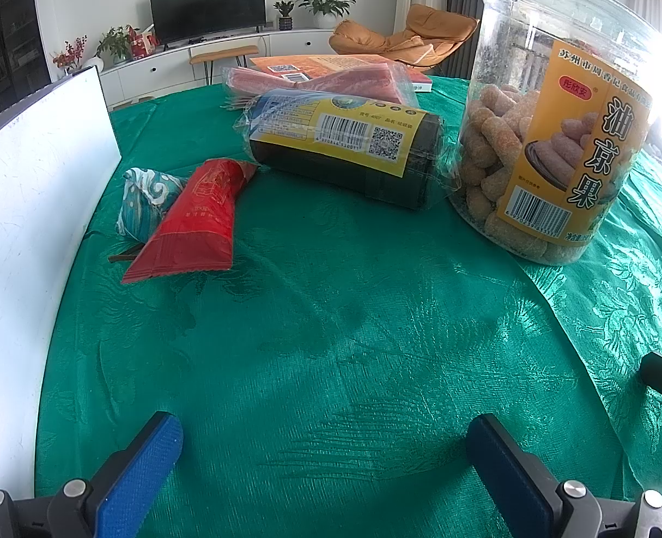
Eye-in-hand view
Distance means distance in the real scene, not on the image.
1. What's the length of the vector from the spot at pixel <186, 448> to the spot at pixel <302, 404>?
~51 millimeters
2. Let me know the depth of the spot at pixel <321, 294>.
~167 millimeters
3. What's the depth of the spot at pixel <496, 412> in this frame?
~124 millimeters
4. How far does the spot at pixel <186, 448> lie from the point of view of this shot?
~110 millimeters
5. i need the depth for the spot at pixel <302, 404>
~126 millimeters
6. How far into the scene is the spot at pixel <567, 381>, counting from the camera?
~134 millimeters
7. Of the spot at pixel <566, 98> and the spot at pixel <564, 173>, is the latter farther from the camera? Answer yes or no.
yes
